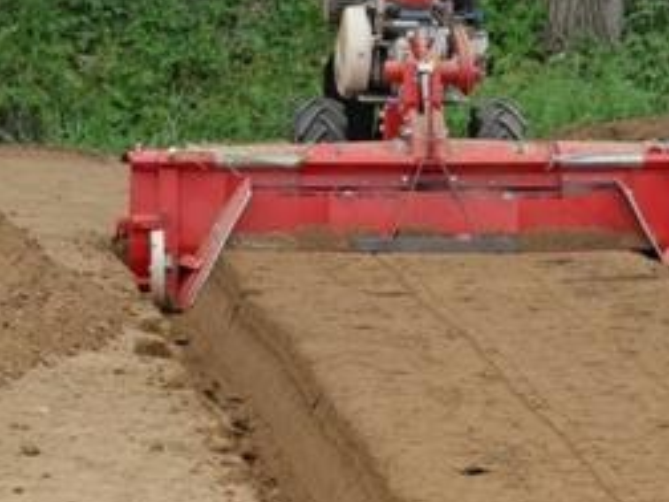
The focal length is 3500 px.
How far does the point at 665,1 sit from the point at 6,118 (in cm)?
404

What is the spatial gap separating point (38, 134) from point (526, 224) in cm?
619

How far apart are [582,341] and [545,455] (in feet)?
5.83

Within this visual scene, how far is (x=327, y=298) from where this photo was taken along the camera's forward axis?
11175 millimetres

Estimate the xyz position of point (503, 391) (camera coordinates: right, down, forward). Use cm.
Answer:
(47, 39, 965)

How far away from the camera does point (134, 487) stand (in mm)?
9111

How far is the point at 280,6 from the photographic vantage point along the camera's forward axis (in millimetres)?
19436

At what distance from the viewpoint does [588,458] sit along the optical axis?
875cm

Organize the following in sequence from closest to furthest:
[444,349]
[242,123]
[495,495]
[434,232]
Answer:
[495,495] → [444,349] → [434,232] → [242,123]

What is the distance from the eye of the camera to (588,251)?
12573 mm

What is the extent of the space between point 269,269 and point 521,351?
1.66 m

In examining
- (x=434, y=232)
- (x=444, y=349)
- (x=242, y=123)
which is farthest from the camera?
(x=242, y=123)

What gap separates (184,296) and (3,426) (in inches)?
97.5

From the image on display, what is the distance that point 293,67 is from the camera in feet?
61.8

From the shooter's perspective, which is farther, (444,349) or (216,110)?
(216,110)

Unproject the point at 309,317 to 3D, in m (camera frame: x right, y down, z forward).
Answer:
(-0.08, 0.20, 10.76)

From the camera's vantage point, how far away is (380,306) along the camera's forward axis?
36.3ft

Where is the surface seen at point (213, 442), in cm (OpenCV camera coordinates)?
(-34, 54, 991)

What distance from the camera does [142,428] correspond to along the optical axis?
394 inches

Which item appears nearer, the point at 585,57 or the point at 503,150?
the point at 503,150

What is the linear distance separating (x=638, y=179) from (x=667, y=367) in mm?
2641

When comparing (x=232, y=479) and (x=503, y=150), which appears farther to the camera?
(x=503, y=150)

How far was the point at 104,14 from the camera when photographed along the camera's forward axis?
19036 mm
